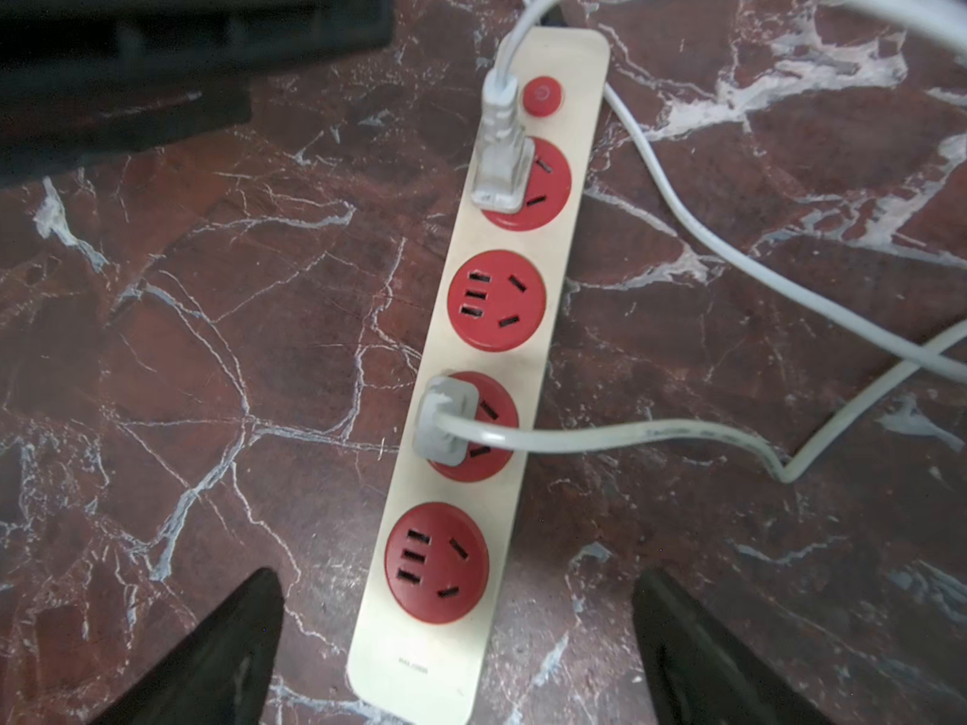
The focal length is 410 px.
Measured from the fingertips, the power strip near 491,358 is 75 mm away.
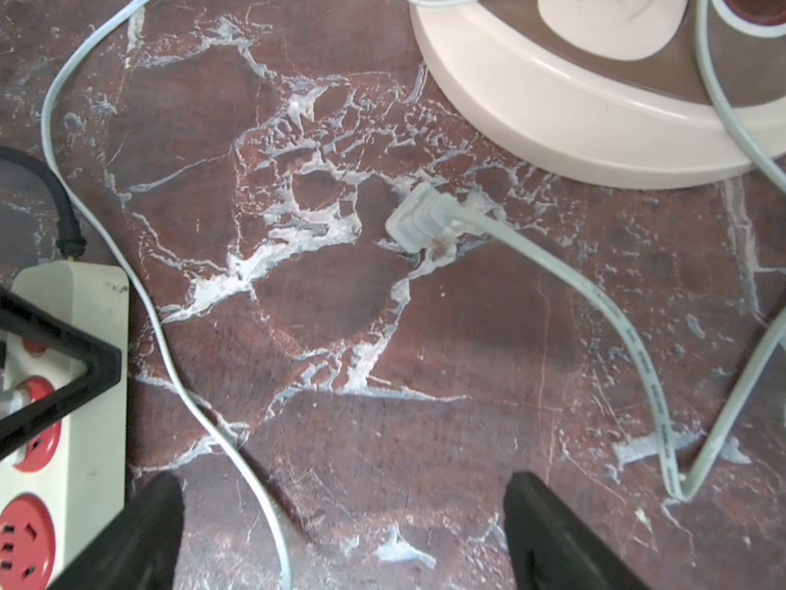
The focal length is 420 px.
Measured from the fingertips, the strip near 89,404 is 143 mm away.
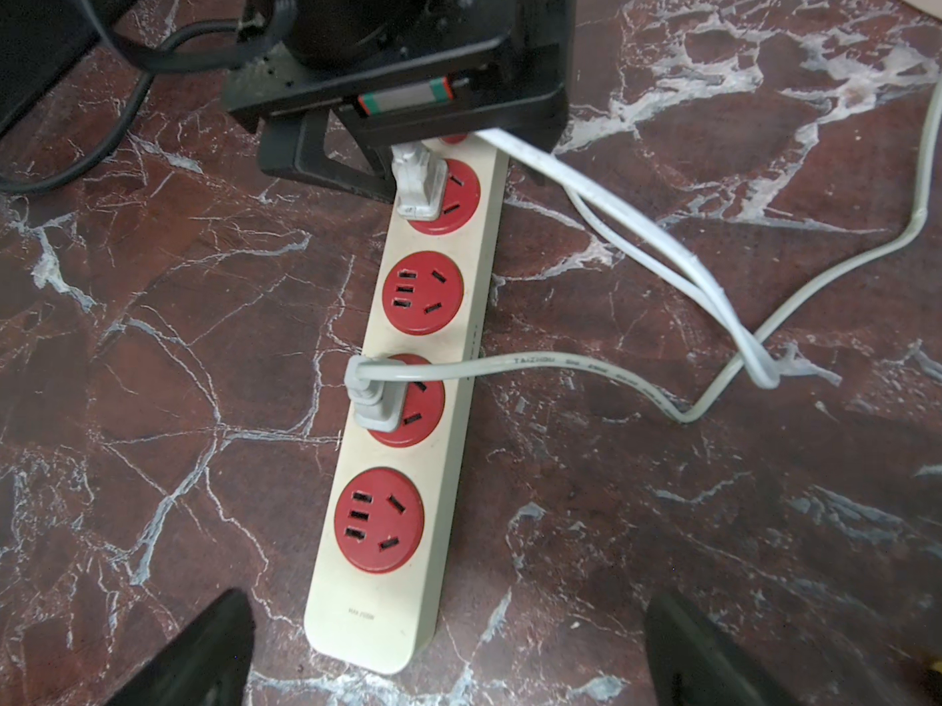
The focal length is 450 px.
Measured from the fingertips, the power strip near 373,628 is 90 mm away.
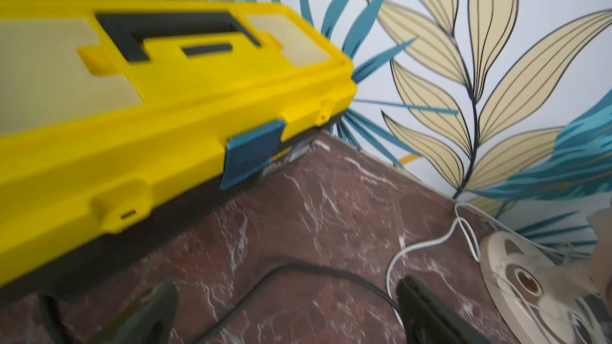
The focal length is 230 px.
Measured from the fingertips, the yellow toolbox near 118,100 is 137 mm away.
